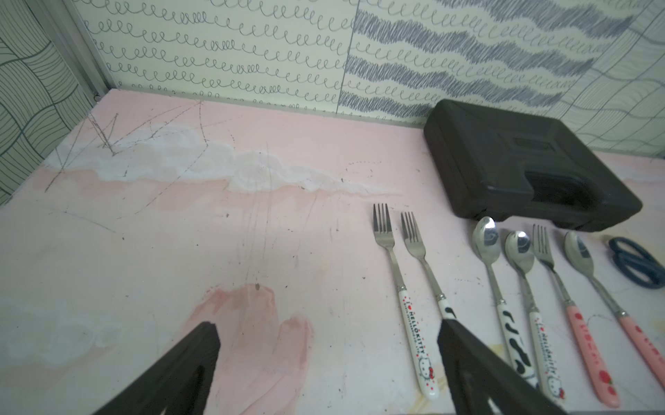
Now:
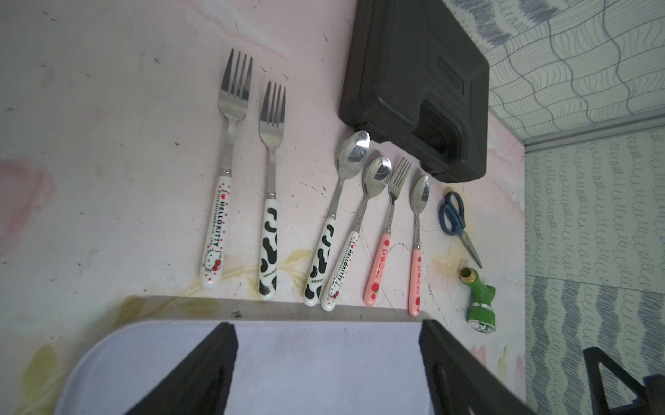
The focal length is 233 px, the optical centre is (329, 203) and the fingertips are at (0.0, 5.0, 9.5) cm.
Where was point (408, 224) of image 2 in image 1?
[588, 290]
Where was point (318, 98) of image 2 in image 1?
[434, 208]
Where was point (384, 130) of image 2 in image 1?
[503, 208]
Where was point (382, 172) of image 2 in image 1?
[523, 244]
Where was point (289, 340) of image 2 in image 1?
out of view
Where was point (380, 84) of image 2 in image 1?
[484, 177]
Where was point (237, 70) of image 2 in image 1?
[380, 215]
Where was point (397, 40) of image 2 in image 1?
[476, 145]
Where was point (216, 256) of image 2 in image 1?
[427, 363]
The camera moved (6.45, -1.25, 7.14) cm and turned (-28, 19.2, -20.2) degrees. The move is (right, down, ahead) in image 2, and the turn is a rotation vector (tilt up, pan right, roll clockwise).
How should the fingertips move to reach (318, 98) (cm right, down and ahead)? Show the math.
In image 1: (434, 208)
Lens distortion: small
Corrected for the turn = (434, 208) rotated by (28, -19.2, 20.2) degrees = (367, 116)
Shift in x = 367 - 318 = 49 px
Pixels from centre = 367 - 329 = 38 px
Depth = (focal length × move right - pixels from centre × move ahead) / shift = (233 × 6.45 - 38 × 7.14) / 49 = (1502.85 - 271.32) / 49 = 1231.53 / 49 = 25.1 cm
Right of the camera ≈ -1.1 cm
Down from the camera ≈ -10.6 cm
Offset = (right, down, depth) - fingertips = (-1.1, -10.6, 25.1) - (0.0, 5.0, 9.5) = (-1.1, -15.6, 15.6) cm
Would the fingertips close on that exact spot? no
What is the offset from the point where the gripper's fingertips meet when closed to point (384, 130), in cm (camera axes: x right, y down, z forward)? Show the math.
In image 1: (503, 208)
Lens distortion: small
Corrected for the turn = (503, 208) rotated by (28, -19.2, 20.2) degrees = (417, 140)
Shift in x = 417 - 384 = 33 px
Pixels from centre = 417 - 329 = 88 px
Depth = (focal length × move right - pixels from centre × move ahead) / shift = (233 × 6.45 - 88 × 7.14) / 33 = (1502.85 - 628.32) / 33 = 874.53 / 33 = 26.5 cm
Right of the camera ≈ 6.3 cm
Down from the camera ≈ -7.7 cm
Offset = (right, down, depth) - fingertips = (6.3, -7.7, 26.5) - (0.0, 5.0, 9.5) = (6.3, -12.7, 17.0) cm
Would the fingertips close on that exact spot? no
